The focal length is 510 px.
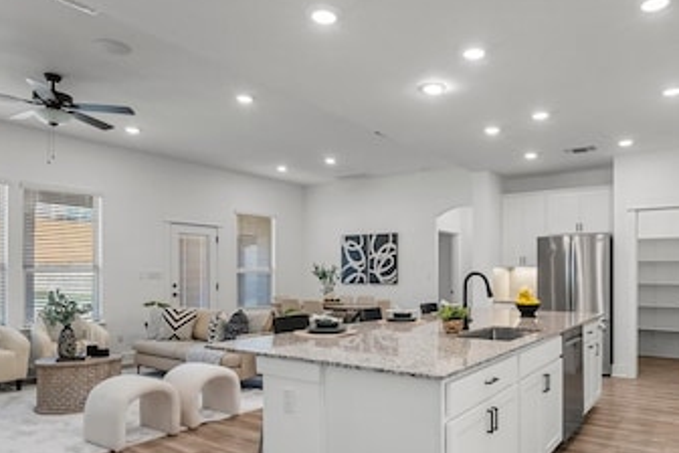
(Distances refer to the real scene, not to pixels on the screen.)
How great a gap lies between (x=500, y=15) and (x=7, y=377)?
19.2 ft

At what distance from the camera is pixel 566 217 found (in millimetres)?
6674

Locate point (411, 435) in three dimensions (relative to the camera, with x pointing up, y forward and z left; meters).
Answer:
(-0.86, 2.00, -0.30)

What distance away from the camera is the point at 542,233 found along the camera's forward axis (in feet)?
22.6

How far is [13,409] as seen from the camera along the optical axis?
5081 mm

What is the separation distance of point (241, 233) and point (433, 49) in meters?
6.10

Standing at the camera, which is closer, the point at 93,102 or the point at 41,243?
the point at 93,102

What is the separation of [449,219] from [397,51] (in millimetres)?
4927

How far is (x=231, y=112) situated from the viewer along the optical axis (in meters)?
5.67

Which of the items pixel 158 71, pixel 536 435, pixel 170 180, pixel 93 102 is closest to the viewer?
pixel 536 435

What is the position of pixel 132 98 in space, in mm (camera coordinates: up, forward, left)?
(1184, 5366, 1905)

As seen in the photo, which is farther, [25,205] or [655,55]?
[25,205]

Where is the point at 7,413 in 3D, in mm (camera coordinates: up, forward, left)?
(-1705, 4939, 2912)

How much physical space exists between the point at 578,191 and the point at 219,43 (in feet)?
16.7

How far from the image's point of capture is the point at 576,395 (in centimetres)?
357

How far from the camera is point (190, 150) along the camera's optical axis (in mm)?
7451

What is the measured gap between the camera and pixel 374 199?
8946 millimetres

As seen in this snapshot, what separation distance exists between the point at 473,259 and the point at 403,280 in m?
1.63

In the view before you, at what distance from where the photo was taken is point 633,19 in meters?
2.85

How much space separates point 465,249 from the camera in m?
7.76

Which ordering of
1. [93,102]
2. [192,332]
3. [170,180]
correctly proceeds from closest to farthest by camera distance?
[93,102]
[192,332]
[170,180]

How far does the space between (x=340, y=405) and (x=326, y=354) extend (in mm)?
240

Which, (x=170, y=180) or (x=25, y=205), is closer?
(x=25, y=205)
